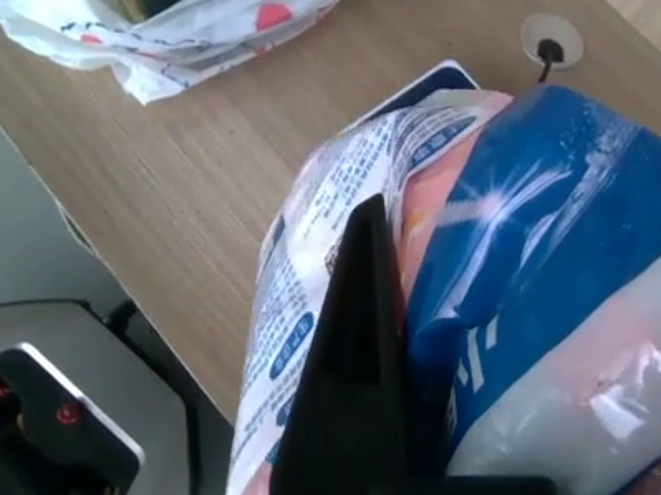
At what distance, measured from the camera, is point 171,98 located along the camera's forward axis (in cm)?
40.4

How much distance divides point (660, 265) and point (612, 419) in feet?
0.06

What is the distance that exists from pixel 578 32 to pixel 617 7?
4.1 cm

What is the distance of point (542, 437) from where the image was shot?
0.216 ft

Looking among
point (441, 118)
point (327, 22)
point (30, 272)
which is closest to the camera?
point (441, 118)

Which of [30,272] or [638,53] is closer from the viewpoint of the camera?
[638,53]

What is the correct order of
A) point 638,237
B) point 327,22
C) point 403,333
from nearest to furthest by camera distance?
1. point 638,237
2. point 403,333
3. point 327,22

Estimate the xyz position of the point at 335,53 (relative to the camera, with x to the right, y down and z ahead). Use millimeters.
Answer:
(5, -155, 433)

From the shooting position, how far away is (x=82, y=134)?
1.269ft

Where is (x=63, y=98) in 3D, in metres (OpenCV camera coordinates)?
(-0.189, -0.106, 0.393)

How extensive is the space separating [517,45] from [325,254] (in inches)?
15.78

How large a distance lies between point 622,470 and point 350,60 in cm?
41.1

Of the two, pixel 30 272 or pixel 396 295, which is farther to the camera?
pixel 30 272

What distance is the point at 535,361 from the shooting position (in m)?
0.07

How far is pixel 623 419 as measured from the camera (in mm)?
62

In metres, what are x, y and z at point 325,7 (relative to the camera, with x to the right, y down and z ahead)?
(-0.003, -0.189, 0.425)

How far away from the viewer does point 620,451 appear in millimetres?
62

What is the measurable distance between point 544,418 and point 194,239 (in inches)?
13.03

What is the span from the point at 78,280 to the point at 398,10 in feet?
2.86

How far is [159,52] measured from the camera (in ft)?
1.21

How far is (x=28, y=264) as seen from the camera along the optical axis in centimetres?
105.8

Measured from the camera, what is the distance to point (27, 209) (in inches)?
42.98

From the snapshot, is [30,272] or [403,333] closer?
[403,333]
